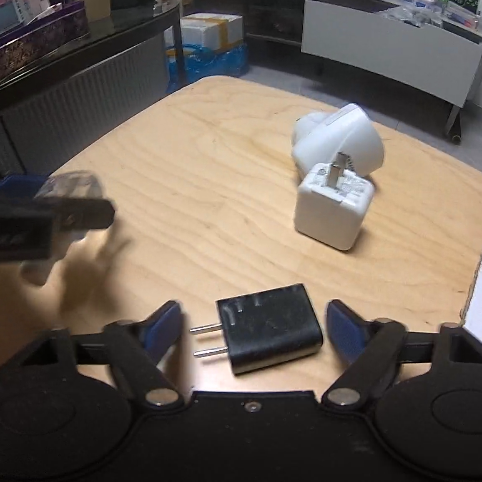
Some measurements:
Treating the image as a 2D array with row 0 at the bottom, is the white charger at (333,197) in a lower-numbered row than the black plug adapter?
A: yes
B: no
B: no
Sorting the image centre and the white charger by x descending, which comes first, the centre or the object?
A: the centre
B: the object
B: the object
